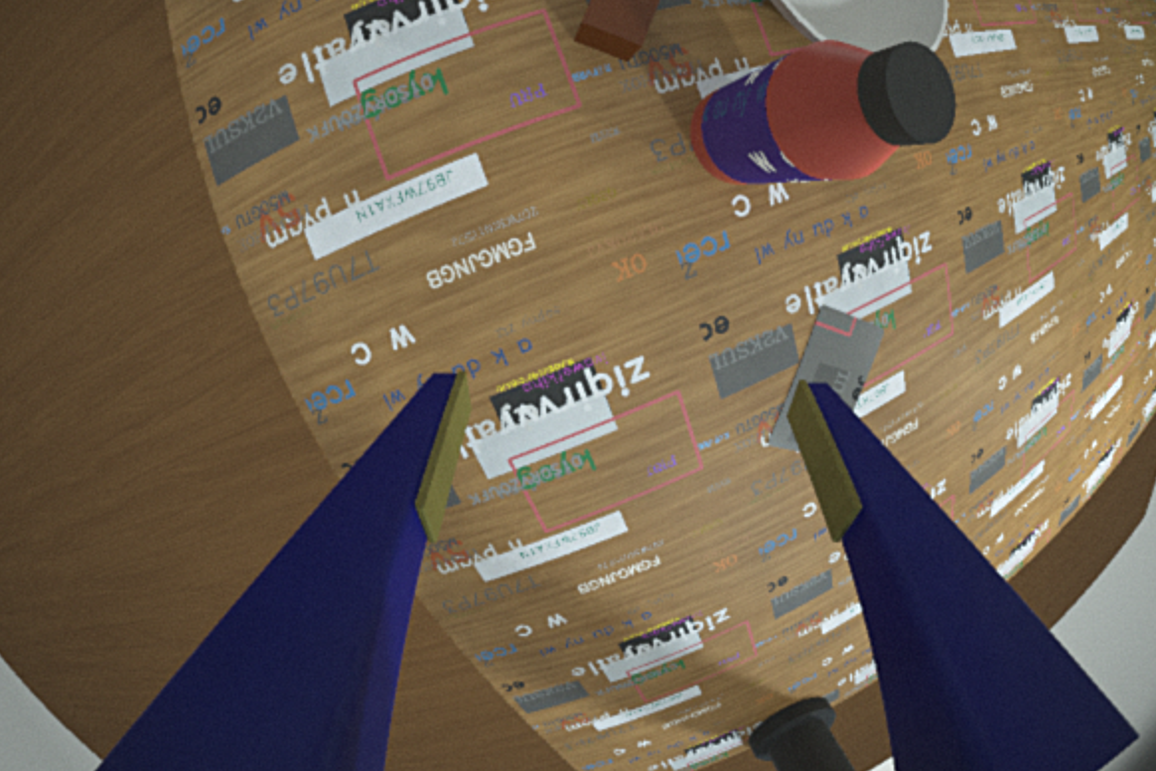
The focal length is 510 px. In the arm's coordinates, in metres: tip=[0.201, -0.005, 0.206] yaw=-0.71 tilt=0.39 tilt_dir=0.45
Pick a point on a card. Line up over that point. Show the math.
Card: pixel (835, 362)
Where the gripper would land: (559, 286)
Gap right in the image ~ 0.159 m
Gap up in the image ~ -0.041 m
Image right, in the arm's axes = (cos(yaw), sin(yaw)) = (cos(-0.71), sin(-0.71)) = (0.758, -0.652)
Image up, in the arm's axes = (-sin(yaw), cos(yaw)) = (0.652, 0.758)
Move = gap right * image right + gap up * image up = 0.159 * (0.758, -0.652) + (-0.041) * (0.652, 0.758) = (0.094, -0.135) m
Target = tip + move = (0.201, -0.005) + (0.094, -0.135) = (0.295, -0.140) m
Length of the move = sqrt(0.094**2 + (-0.135)**2) = 0.165 m
Lined up to begin with (within 0.02 m)? 0.165 >= 0.02, so no
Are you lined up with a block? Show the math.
Block: pixel (622, 6)
Where the gripper would land: (559, 286)
Gap right in the image ~ 0.019 m
Gap up in the image ~ 0.126 m
Image right, in the arm's axes = (cos(yaw), sin(yaw)) = (cos(-0.71), sin(-0.71)) = (0.758, -0.652)
Image up, in the arm's axes = (-sin(yaw), cos(yaw)) = (0.652, 0.758)
Move = gap right * image right + gap up * image up = 0.019 * (0.758, -0.652) + 0.126 * (0.652, 0.758) = (0.097, 0.083) m
Target = tip + move = (0.201, -0.005) + (0.097, 0.083) = (0.298, 0.078) m
Length of the move = sqrt(0.097**2 + 0.083**2) = 0.128 m
Lined up (within 0.02 m)? 0.128 >= 0.02, so no
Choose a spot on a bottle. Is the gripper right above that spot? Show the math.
Bottle: pixel (823, 114)
Where the gripper would land: (559, 286)
Gap right in the image ~ 0.067 m
Gap up in the image ~ 0.071 m
Image right, in the arm's axes = (cos(yaw), sin(yaw)) = (cos(-0.71), sin(-0.71)) = (0.758, -0.652)
Image up, in the arm's axes = (-sin(yaw), cos(yaw)) = (0.652, 0.758)
Move = gap right * image right + gap up * image up = 0.067 * (0.758, -0.652) + 0.071 * (0.652, 0.758) = (0.097, 0.010) m
Target = tip + move = (0.201, -0.005) + (0.097, 0.010) = (0.298, 0.005) m
Length of the move = sqrt(0.097**2 + 0.010**2) = 0.098 m
Lined up (within 0.02 m)? 0.098 >= 0.02, so no
